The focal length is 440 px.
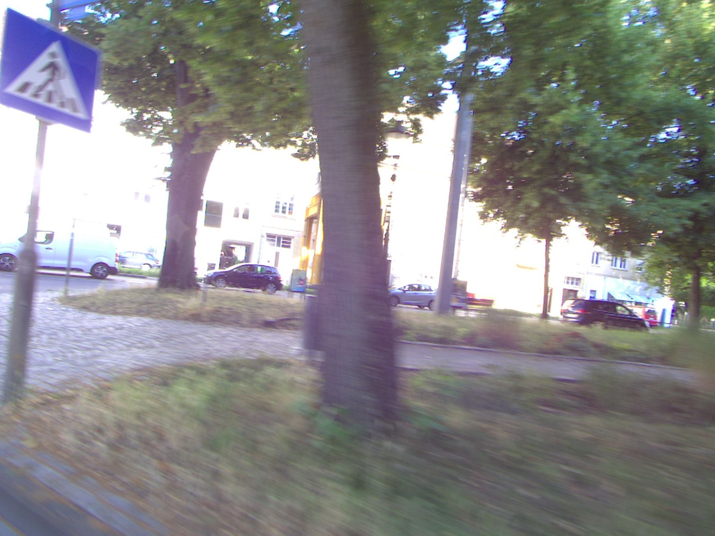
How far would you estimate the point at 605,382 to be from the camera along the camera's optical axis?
14.5 feet

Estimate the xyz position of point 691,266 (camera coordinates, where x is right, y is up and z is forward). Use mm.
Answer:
(12554, 50, 16976)

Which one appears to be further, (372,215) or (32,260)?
(32,260)

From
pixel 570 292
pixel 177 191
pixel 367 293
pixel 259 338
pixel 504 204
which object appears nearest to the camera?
pixel 367 293

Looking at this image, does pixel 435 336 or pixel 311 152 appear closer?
pixel 311 152

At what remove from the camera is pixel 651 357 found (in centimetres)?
877

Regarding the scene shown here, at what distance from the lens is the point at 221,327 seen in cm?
756

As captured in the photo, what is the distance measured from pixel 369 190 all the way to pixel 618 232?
1295 centimetres

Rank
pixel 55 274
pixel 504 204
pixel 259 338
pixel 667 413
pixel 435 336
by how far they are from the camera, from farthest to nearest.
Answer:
pixel 55 274 → pixel 504 204 → pixel 435 336 → pixel 259 338 → pixel 667 413

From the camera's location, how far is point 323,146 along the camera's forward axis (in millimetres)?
3075

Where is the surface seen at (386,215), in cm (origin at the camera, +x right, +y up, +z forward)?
(20, 35, 311)

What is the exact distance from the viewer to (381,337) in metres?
2.96

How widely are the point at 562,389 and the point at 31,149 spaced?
3868 centimetres

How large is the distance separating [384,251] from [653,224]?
12.2 m

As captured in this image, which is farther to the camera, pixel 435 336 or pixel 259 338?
pixel 435 336

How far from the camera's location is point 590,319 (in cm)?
2158

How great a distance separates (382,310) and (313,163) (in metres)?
1.10

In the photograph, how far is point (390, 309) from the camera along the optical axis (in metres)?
3.05

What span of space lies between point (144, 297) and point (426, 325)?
20.3ft

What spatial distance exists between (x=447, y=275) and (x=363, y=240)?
10.1 m

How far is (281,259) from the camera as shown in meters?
38.9

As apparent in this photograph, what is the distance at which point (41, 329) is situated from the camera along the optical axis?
6189mm

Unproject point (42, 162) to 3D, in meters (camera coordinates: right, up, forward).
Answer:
(-23.26, 7.48, 32.02)
